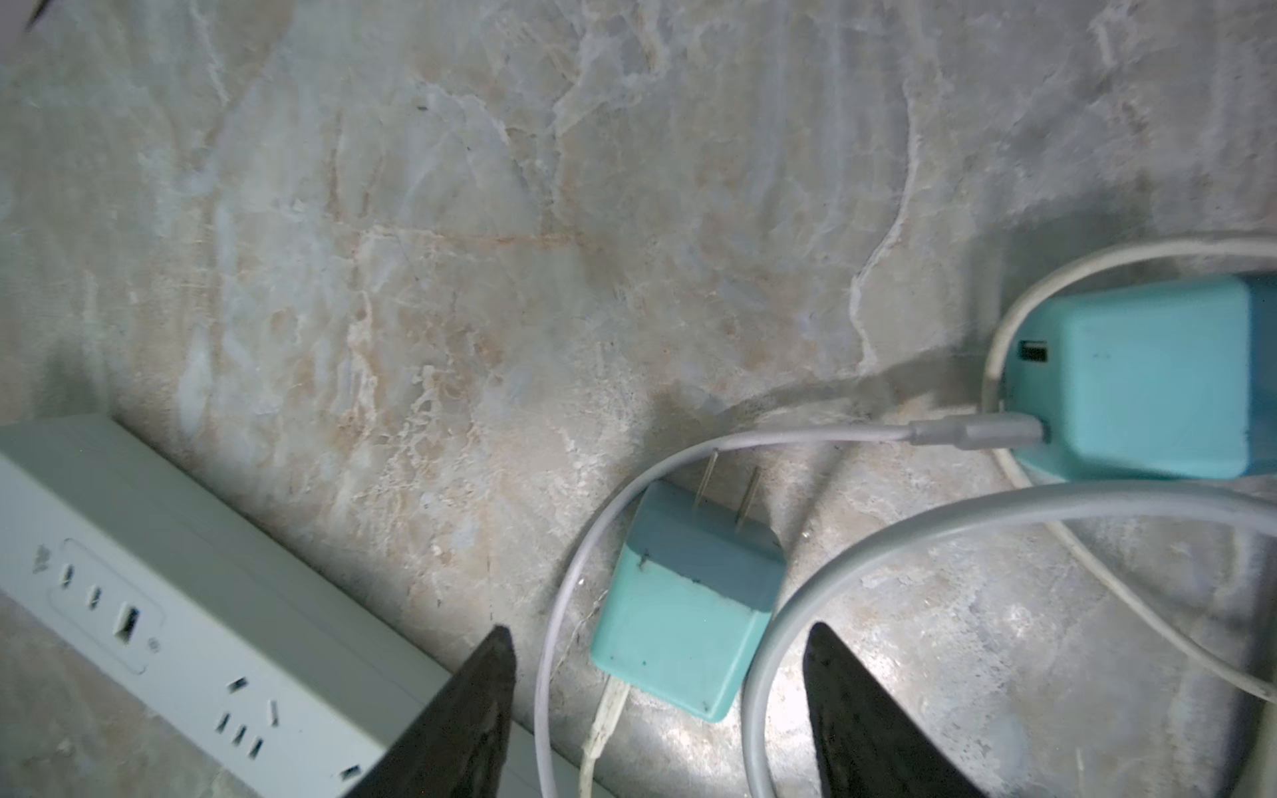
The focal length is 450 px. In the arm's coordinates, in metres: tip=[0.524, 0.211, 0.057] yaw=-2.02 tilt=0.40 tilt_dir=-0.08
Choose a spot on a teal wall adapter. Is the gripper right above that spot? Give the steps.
Teal wall adapter: at (698, 574)
Going straight down, the gripper lands at: (667, 588)
Error right in the picture ~ 0.008 m
Error up in the picture ~ 0.004 m
Picture right, in the arm's axes = (cos(yaw), sin(yaw)) = (cos(-2.02), sin(-2.02)) = (-0.434, -0.901)
Picture up, in the arm's axes = (-sin(yaw), cos(yaw)) = (0.901, -0.434)
Move = error right * picture right + error up * picture up = 0.008 * (-0.434, -0.901) + 0.004 * (0.901, -0.434) = (0.000, -0.009) m
Goal = tip + move = (0.524, 0.211) + (0.000, -0.009) = (0.524, 0.202) m
Distance to move = sqrt(0.000**2 + (-0.009)**2) = 0.009 m
Lined up (within 0.02 m)? 0.009 < 0.02, so yes
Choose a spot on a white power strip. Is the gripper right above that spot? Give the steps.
White power strip: at (206, 619)
Going straight down, the gripper lands at: (667, 588)
Error right in the picture ~ -0.141 m
Error up in the picture ~ -0.018 m
Picture right, in the arm's axes = (cos(yaw), sin(yaw)) = (cos(-2.02), sin(-2.02)) = (-0.434, -0.901)
Picture up, in the arm's axes = (-sin(yaw), cos(yaw)) = (0.901, -0.434)
Move = error right * picture right + error up * picture up = -0.141 * (-0.434, -0.901) + (-0.018) * (0.901, -0.434) = (0.045, 0.135) m
Goal = tip + move = (0.524, 0.211) + (0.045, 0.135) = (0.569, 0.346) m
Distance to move = sqrt(0.045**2 + 0.135**2) = 0.142 m
Lined up (within 0.02 m)? 0.142 >= 0.02, so no
